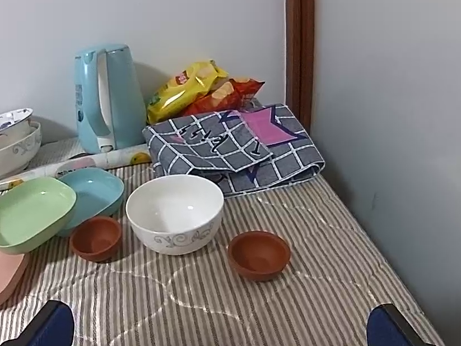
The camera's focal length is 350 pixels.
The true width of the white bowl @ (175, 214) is 11.8 centimeters.
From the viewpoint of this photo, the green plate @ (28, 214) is 45.5 centimeters away.
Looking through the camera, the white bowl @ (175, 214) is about 46.2 centimeters away.
